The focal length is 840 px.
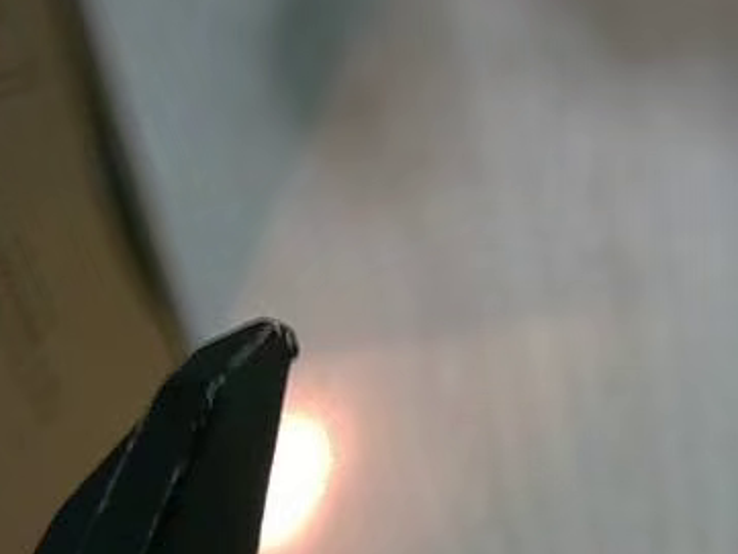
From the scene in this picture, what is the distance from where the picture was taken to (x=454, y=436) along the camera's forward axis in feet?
2.262

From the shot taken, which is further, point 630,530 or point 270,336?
point 630,530

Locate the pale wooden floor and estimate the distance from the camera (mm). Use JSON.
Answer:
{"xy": [640, 185], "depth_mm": 550}

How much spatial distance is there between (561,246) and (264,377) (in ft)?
1.670

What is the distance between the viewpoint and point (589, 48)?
520 mm

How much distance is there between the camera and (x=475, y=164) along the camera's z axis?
0.579m

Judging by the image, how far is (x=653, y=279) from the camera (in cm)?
57.6

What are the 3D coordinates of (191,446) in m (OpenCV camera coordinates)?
(-0.016, 0.016, 0.079)

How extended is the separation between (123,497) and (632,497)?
2.137 ft

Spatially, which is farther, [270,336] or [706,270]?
[706,270]

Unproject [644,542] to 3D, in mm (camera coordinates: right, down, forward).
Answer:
(232, 225, 679)

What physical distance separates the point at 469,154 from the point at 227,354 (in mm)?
496

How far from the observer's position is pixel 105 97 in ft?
2.057

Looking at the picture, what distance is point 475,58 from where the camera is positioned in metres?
0.545

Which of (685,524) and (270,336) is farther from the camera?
(685,524)

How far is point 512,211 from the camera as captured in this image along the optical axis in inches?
23.17

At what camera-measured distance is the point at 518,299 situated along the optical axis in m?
0.617
